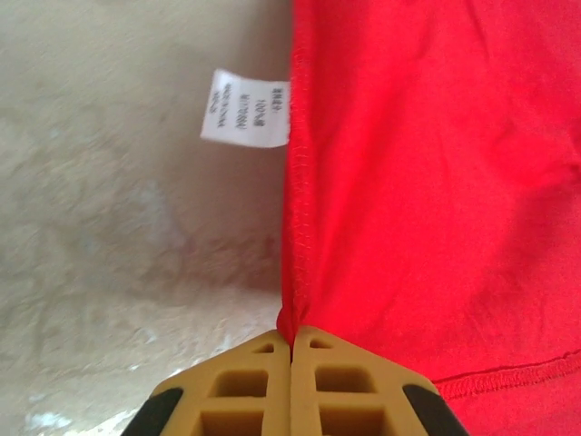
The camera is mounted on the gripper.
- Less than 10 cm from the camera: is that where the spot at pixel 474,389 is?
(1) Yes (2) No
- 2
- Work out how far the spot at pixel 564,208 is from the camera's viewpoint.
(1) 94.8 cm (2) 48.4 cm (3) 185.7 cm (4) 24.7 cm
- 4
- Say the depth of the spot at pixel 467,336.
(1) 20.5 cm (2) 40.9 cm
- 1
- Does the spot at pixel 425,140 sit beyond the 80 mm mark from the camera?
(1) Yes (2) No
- 1
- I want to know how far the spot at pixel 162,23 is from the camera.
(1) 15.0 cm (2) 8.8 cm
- 1
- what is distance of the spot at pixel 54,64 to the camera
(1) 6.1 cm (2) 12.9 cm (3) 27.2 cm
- 2
